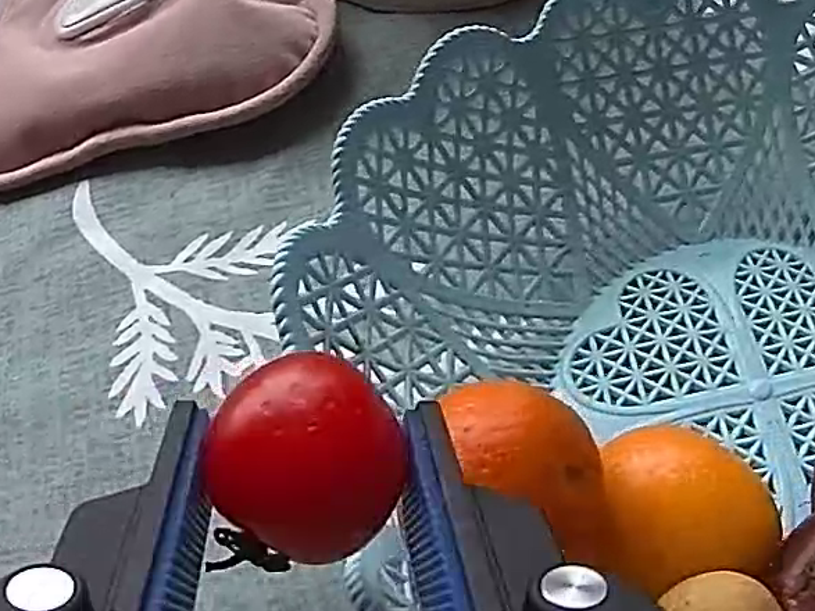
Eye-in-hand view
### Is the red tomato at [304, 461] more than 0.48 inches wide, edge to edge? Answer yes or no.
Yes.

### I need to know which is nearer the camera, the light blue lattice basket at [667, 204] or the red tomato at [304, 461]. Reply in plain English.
Between the light blue lattice basket at [667, 204] and the red tomato at [304, 461], the one that comes first in depth is the red tomato.

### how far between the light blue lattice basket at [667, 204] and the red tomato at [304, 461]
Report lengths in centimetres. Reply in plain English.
In the real scene, the light blue lattice basket at [667, 204] and the red tomato at [304, 461] are separated by 16.1 centimetres, point to point.

